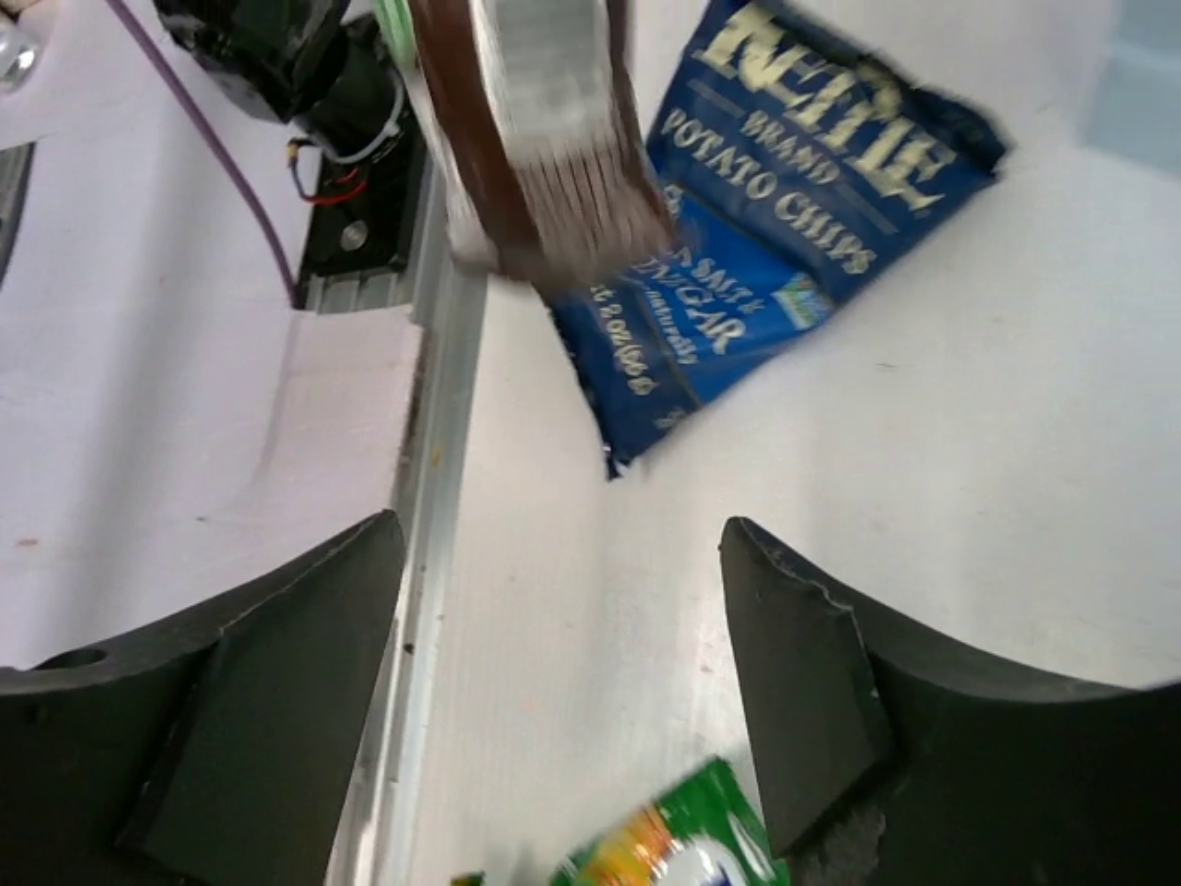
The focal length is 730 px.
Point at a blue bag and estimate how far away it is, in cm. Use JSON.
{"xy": [805, 165], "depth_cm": 28.3}
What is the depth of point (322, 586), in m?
0.105
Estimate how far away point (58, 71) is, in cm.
69.3
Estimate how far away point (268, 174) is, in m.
0.518
